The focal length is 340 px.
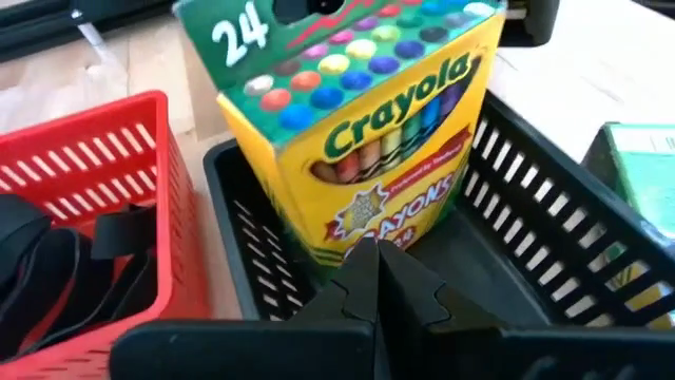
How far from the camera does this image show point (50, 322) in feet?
0.486

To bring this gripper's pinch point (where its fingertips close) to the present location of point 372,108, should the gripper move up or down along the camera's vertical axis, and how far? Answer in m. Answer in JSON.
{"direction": "up", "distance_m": 0.040}

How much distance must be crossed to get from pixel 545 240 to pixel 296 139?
10.2 centimetres

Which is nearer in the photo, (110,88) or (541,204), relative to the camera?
(541,204)

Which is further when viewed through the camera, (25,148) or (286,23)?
(25,148)

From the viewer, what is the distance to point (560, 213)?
0.116 meters

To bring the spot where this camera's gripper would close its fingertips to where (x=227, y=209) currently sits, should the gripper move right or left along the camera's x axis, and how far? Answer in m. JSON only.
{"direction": "left", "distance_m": 0.049}

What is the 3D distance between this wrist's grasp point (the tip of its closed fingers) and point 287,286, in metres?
0.040

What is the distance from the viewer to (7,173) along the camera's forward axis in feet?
0.527

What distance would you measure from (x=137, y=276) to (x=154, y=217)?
0.084 feet

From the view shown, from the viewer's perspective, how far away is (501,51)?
24.2 centimetres

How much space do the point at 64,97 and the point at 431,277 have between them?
0.332 metres

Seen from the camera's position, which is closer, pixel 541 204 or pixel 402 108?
pixel 402 108

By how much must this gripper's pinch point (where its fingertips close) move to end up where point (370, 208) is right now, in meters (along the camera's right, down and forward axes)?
(0.000, -0.014, 0.007)

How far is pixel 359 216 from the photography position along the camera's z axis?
0.116 m

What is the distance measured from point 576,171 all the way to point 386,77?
72 millimetres

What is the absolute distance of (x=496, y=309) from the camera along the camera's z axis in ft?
0.457

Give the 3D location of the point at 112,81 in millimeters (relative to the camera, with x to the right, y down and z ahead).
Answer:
(-191, -93, 282)

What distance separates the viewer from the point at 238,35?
79mm

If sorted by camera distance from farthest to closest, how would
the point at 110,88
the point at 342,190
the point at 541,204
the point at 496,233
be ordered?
the point at 110,88, the point at 496,233, the point at 541,204, the point at 342,190

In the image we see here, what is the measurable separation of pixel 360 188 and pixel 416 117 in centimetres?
2.6

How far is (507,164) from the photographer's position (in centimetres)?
13.0

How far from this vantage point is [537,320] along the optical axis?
0.135 meters

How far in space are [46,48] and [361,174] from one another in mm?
392

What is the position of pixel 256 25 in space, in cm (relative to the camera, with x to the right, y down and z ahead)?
(-2.0, -4.0, 8.0)

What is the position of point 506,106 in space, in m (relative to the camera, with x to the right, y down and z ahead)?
(0.062, -0.033, 0.127)

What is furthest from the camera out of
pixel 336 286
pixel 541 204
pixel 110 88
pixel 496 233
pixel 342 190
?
pixel 110 88
